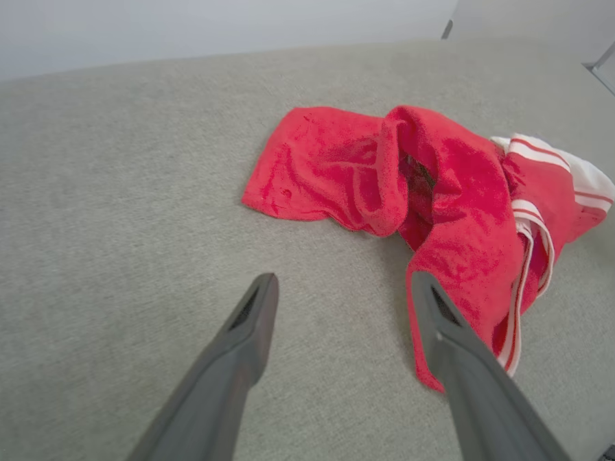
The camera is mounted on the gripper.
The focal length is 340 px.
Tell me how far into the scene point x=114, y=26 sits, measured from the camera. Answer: 419 millimeters
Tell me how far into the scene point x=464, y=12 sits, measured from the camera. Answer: 753 millimeters
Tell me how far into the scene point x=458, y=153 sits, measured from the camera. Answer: 222 millimeters
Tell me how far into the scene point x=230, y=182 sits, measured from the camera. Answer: 273 millimeters
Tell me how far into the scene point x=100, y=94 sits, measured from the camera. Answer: 312 millimeters
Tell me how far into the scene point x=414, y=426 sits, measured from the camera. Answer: 214 millimeters
